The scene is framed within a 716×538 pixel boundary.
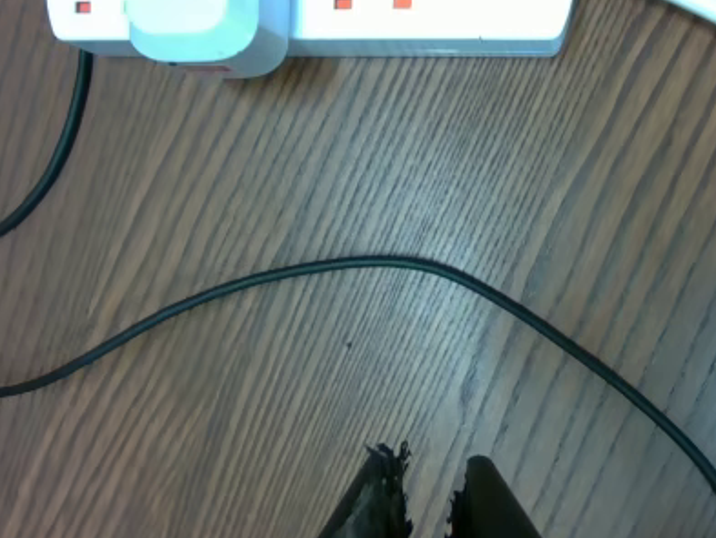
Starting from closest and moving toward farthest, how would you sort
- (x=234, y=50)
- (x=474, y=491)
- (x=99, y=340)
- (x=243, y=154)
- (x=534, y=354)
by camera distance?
(x=474, y=491) < (x=234, y=50) < (x=534, y=354) < (x=243, y=154) < (x=99, y=340)

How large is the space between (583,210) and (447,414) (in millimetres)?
100

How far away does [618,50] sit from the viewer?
21.6 centimetres

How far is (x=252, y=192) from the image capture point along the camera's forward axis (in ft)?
0.874

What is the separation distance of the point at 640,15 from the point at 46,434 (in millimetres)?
324

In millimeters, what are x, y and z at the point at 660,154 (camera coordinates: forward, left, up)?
(213, -116, 44)

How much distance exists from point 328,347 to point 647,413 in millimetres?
133

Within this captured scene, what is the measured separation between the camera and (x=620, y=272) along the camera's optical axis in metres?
0.220

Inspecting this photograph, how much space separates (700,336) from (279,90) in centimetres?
20.0

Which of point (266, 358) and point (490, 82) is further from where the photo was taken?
point (266, 358)

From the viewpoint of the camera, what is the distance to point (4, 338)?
309 mm

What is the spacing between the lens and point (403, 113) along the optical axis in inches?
9.61

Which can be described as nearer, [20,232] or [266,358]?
[266,358]

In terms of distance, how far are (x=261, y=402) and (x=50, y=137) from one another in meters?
0.158

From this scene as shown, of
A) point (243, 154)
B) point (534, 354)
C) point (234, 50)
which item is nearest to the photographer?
point (234, 50)

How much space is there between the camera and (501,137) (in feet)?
0.761

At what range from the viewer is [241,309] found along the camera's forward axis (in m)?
0.270

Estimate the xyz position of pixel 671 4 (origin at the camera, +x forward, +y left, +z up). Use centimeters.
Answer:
(21.0, -11.9, 10.1)

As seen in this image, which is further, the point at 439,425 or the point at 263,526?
the point at 263,526

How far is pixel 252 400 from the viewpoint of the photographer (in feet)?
0.889

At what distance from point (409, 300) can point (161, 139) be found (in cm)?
13.3

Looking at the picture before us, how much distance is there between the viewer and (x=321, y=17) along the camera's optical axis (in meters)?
0.228

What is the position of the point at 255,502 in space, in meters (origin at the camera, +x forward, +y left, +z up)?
(0.272, 0.044, -0.104)
